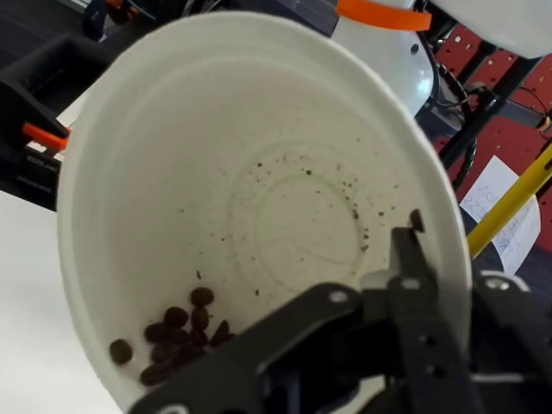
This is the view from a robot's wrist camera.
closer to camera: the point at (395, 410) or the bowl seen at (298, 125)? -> the point at (395, 410)
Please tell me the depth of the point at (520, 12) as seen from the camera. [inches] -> 16.4 inches
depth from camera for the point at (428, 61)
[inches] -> 18.8 inches
